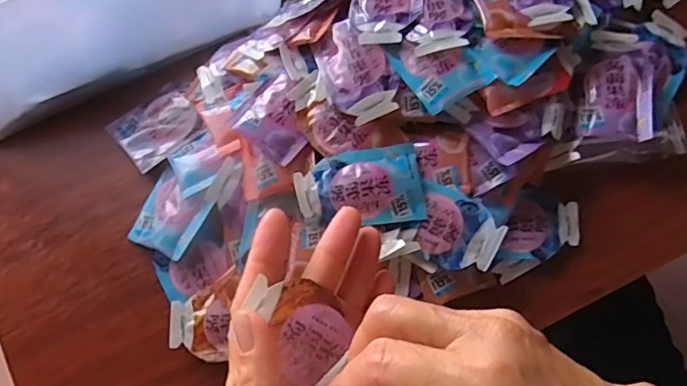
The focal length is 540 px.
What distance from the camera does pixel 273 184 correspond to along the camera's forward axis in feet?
1.130

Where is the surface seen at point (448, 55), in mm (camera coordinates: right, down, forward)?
(66, -86, 343)

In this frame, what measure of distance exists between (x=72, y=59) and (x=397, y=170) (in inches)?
8.95

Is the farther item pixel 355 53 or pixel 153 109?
pixel 153 109

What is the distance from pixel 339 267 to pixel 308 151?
12.0 centimetres

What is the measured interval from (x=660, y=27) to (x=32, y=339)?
0.467m

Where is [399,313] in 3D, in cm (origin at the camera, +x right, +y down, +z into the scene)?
(2.3, 4.9, 21.9)

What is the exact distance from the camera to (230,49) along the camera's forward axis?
0.390m

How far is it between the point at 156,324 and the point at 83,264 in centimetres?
6.8

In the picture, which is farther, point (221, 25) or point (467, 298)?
point (221, 25)

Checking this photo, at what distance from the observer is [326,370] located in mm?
242

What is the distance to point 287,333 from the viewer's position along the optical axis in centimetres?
23.5

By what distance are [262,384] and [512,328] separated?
100mm

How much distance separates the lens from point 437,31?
0.347 meters

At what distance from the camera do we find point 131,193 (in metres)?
0.373

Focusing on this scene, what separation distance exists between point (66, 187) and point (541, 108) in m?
0.320

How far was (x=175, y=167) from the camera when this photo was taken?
14.40 inches

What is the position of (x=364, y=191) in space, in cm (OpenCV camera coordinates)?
(1.3, -0.1, 33.5)

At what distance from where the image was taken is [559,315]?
0.340 metres

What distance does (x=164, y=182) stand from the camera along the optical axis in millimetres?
371
